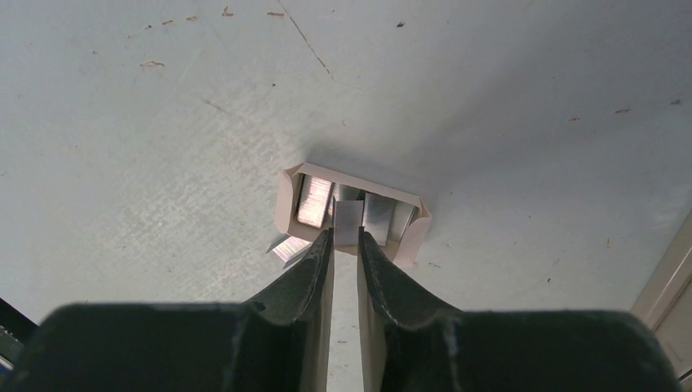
I want to know how far the spot at pixel (536, 292) is from the camera. Use mm.

167 mm

I'd like the distance from the camera to the small beige cardboard box at (285, 203). Use mm.

152 mm

Give the depth of the table at (121, 122) relative to the camera. Use mm.

166 mm

